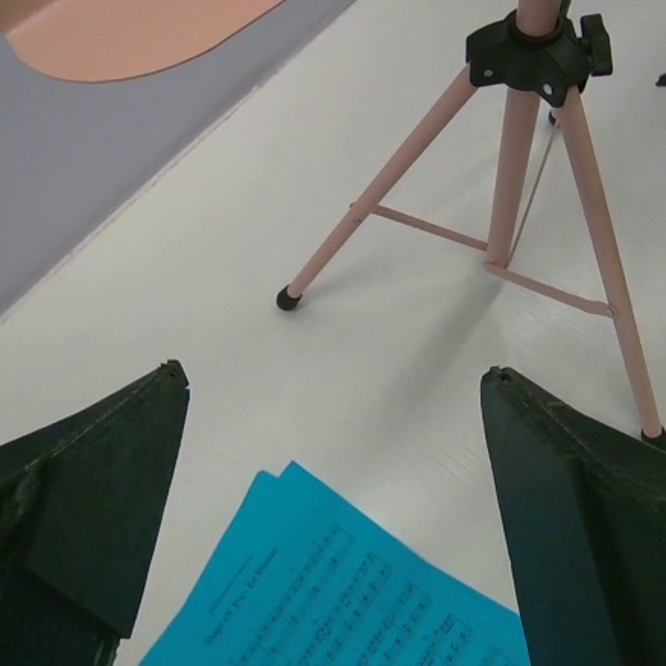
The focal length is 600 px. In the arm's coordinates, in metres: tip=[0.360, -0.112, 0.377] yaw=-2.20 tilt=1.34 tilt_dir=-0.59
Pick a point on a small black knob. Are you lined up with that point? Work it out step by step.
Small black knob: pixel (595, 41)
Spot straight below the gripper: (420, 534)
Error right in the image ≈ 0.113 m
Error up in the image ≈ 0.202 m
Image right, in the arm's axes = (cos(yaw), sin(yaw)) = (cos(-2.20), sin(-2.20)) = (-0.589, -0.808)
Image up, in the arm's axes = (-sin(yaw), cos(yaw)) = (0.808, -0.589)
Move = error right * image right + error up * image up = 0.113 * (-0.589, -0.808) + 0.202 * (0.808, -0.589) = (0.097, -0.210) m
New position = tip + move = (0.360, -0.112) + (0.097, -0.210) = (0.457, -0.322) m
Length of the move = sqrt(0.097^2 + (-0.210)^2) = 0.231 m
Lined up (within 0.02 m)? 0.231 >= 0.02, so no
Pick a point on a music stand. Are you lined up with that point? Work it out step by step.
Music stand: pixel (531, 50)
Spot straight below the gripper: (420, 534)
Error right in the image ≈ 0.080 m
Error up in the image ≈ 0.201 m
Image right, in the arm's axes = (cos(yaw), sin(yaw)) = (cos(-2.20), sin(-2.20)) = (-0.589, -0.808)
Image up, in the arm's axes = (-sin(yaw), cos(yaw)) = (0.808, -0.589)
Move = error right * image right + error up * image up = 0.080 * (-0.589, -0.808) + 0.201 * (0.808, -0.589) = (0.115, -0.183) m
New position = tip + move = (0.360, -0.112) + (0.115, -0.183) = (0.475, -0.295) m
Length of the move = sqrt(0.115^2 + (-0.183)^2) = 0.216 m
Lined up (within 0.02 m)? 0.216 >= 0.02, so no
